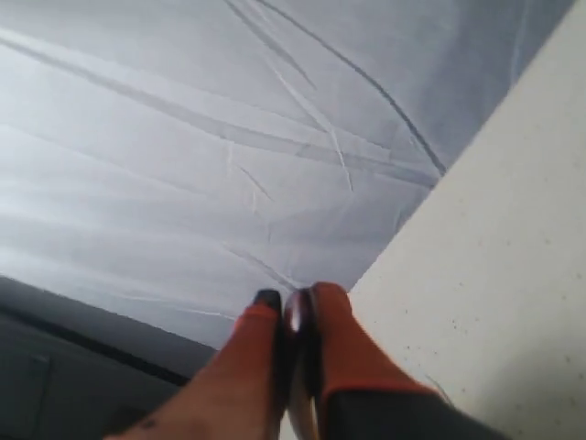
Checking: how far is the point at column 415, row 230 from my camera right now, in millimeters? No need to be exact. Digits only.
380

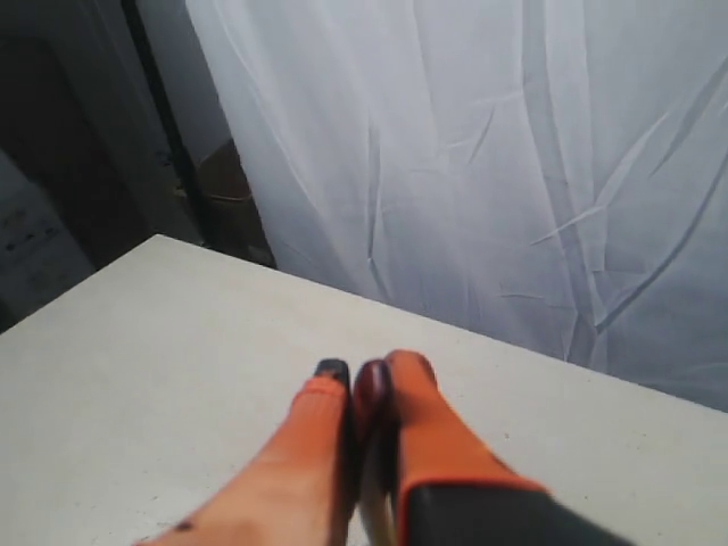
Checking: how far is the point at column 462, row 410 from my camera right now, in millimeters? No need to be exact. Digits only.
430

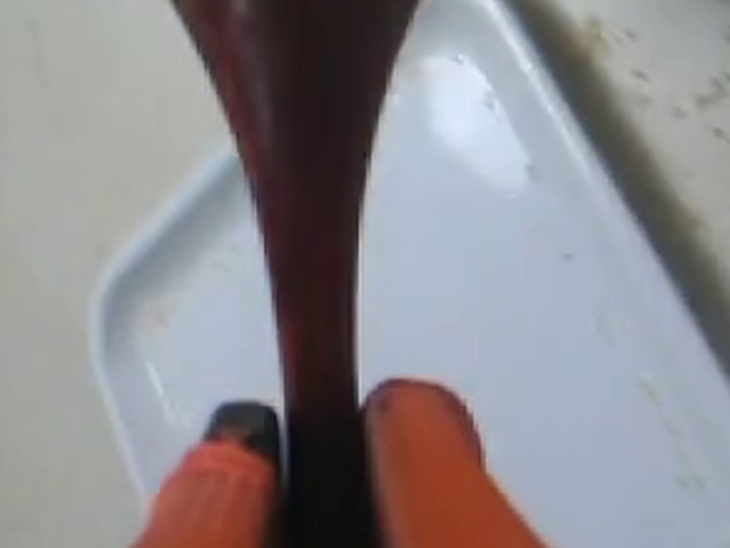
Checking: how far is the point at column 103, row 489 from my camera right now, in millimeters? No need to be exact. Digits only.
411

